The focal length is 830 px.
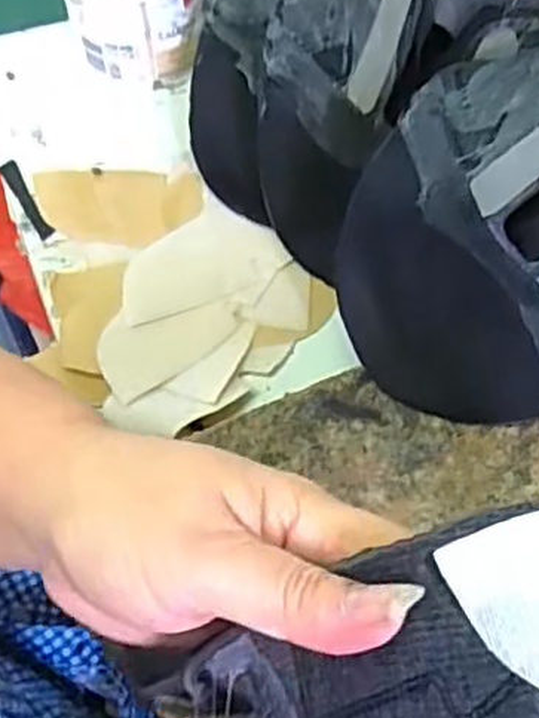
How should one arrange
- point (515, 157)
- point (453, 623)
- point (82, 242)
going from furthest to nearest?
point (82, 242)
point (515, 157)
point (453, 623)

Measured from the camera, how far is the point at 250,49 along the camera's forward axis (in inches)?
20.52

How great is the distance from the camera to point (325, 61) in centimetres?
45.9

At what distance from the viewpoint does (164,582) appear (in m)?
0.21

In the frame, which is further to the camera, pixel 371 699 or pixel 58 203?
pixel 58 203

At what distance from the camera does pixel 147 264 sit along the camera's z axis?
497mm

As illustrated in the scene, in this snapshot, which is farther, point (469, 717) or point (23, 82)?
point (23, 82)

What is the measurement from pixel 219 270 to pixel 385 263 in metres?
0.12

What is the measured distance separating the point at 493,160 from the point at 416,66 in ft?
0.30

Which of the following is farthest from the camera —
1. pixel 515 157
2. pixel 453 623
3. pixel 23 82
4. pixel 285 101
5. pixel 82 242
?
pixel 23 82

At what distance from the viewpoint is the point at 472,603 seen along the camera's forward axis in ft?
0.64

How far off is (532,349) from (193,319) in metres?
0.19

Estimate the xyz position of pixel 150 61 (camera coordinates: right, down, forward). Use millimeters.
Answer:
(-77, -199, 565)

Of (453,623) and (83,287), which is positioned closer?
(453,623)

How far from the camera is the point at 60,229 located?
0.52 m

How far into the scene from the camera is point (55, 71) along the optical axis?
1.945 ft

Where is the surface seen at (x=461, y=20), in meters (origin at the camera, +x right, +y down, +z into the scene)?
(0.098, -0.174, 0.415)

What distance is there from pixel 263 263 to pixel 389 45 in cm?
14.2

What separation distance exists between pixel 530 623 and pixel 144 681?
0.391 feet

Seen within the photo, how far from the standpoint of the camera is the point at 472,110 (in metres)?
0.39

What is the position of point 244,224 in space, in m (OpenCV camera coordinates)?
(-0.014, -0.082, 0.507)

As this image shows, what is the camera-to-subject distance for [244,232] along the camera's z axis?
1.659ft

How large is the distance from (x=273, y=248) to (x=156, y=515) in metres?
0.31
